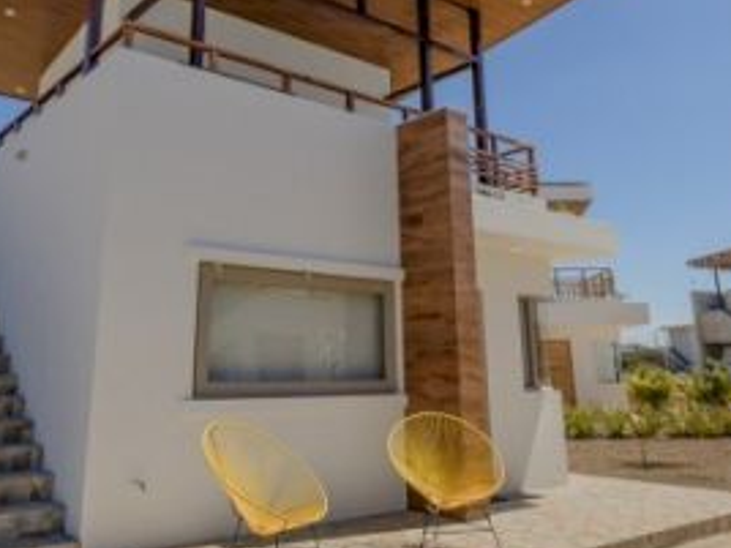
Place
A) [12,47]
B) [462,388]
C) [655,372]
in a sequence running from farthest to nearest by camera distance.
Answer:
1. [655,372]
2. [12,47]
3. [462,388]

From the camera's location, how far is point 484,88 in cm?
1028

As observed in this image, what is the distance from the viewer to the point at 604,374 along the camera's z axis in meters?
28.8

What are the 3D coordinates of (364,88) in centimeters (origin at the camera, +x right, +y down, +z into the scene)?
(-4, -349, 1249)

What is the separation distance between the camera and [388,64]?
13073mm

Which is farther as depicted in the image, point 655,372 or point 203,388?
point 655,372

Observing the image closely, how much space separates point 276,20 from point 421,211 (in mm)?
5139

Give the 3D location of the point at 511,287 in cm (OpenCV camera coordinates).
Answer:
(188, 11, 930)

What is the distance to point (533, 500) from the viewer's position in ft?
27.6

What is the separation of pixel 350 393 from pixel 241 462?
1.97 meters

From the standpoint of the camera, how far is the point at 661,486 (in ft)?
31.4

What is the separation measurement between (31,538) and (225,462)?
1783mm

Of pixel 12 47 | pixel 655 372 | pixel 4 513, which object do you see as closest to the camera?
pixel 4 513

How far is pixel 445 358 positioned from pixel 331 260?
60.3 inches

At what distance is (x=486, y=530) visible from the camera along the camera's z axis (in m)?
6.83

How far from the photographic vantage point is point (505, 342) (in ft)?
29.9

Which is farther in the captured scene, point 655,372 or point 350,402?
point 655,372

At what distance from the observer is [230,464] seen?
5.09 metres

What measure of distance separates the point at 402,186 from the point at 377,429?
2.67 metres

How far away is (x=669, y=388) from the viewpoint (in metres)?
16.0

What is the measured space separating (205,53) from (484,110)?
14.9ft

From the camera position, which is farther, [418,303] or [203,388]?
[418,303]

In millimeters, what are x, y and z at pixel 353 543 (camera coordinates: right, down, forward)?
(-129, 2198, 6192)
